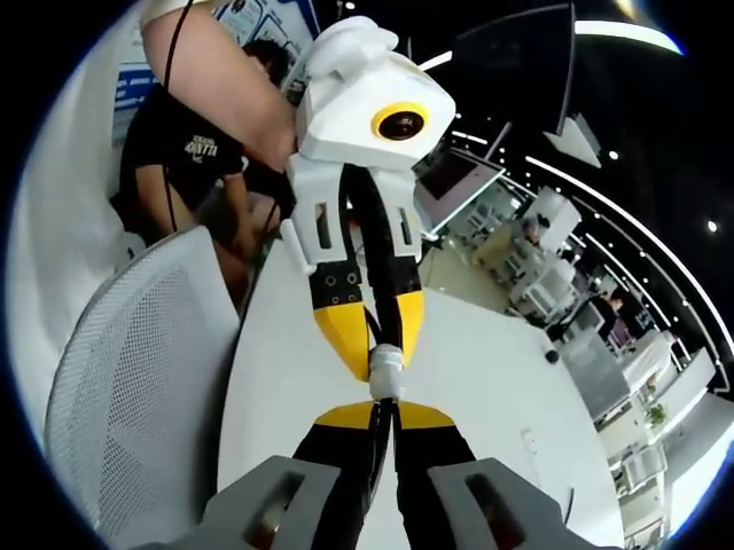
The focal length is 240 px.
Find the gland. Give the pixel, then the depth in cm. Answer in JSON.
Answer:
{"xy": [388, 372], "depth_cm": 12.2}

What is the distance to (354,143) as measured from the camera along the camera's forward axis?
0.11 metres

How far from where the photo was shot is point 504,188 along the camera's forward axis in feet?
15.14

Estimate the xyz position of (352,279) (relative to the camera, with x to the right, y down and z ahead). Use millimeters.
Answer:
(-12, -3, 127)

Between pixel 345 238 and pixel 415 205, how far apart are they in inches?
23.26

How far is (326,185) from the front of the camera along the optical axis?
12.5 cm

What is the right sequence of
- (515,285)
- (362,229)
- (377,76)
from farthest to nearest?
(515,285) → (362,229) → (377,76)

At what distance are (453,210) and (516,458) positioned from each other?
22.60 inches

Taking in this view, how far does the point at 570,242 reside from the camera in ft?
14.34

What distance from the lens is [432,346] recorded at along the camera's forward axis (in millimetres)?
496

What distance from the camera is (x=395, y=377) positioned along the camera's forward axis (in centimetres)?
12.1

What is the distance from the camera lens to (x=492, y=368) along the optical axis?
1.765 feet

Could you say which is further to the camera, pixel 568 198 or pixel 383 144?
pixel 568 198

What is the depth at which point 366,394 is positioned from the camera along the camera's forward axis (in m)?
0.34

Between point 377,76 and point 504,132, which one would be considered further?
point 504,132

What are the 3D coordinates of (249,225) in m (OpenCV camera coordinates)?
(-0.461, -0.215, 0.782)

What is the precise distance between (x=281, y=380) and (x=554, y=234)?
602.2 cm

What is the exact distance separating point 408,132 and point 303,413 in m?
0.31
